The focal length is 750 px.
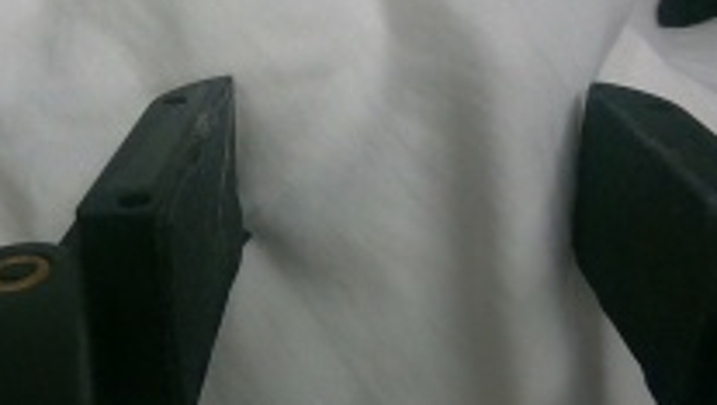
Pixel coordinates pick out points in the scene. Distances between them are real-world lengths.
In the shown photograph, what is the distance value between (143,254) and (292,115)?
0.038m

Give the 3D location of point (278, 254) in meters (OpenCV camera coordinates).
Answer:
(-0.011, 0.007, 0.107)

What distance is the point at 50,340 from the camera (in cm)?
6.3

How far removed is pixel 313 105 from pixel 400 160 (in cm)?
1.5

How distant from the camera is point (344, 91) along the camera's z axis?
0.338ft

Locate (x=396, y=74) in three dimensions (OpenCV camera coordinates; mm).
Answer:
(5, -18, 102)

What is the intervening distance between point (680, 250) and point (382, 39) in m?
0.047

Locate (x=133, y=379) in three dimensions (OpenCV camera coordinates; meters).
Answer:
(-0.023, 0.018, 0.078)

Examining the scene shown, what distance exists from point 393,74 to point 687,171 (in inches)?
1.57

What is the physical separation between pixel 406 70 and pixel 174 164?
37mm

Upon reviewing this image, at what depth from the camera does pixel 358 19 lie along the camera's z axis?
10.4 centimetres

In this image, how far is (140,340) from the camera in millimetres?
77

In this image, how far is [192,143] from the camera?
84 millimetres

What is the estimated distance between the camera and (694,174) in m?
0.078

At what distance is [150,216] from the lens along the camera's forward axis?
0.072 metres

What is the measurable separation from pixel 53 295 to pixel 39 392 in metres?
0.011

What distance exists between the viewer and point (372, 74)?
10.3 cm

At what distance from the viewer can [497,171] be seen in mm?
98
